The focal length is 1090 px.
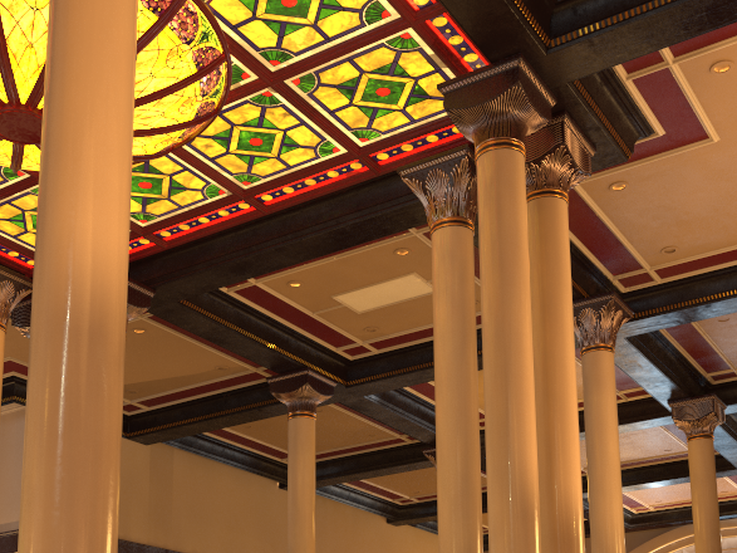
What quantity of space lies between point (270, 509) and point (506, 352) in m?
12.3

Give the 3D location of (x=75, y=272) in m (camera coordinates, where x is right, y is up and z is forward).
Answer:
(-1.08, 0.01, 4.13)

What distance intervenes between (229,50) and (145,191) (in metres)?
2.35

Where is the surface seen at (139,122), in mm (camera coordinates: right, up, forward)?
(-1720, 1102, 8597)

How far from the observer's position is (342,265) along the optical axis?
11.9 meters

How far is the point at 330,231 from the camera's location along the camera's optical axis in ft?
34.6

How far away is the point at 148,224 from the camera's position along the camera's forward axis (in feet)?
35.9

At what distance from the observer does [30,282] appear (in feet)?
37.0

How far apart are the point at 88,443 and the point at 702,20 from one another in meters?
5.66

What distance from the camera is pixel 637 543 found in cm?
2383

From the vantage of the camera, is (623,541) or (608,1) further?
(623,541)

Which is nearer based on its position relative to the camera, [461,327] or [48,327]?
[48,327]

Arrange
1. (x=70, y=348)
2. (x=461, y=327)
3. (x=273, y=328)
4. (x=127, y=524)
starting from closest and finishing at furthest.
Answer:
(x=70, y=348), (x=461, y=327), (x=273, y=328), (x=127, y=524)

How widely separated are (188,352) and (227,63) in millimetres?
6188

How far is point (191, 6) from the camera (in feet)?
26.2

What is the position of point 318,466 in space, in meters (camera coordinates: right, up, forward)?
(-0.85, -3.28, 18.93)

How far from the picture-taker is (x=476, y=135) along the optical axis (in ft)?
27.6

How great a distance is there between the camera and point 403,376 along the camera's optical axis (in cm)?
1416

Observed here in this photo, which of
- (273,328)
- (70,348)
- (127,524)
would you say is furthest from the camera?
(127,524)

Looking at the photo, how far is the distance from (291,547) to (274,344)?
248cm

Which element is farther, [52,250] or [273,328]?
[273,328]

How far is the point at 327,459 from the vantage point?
736 inches

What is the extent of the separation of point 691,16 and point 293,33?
9.04ft
